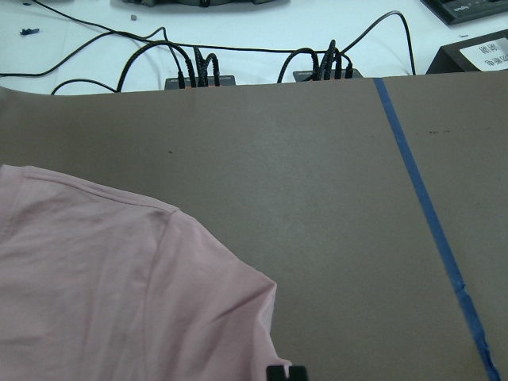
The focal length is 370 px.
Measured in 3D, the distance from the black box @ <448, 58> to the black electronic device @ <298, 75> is 19.2 cm.
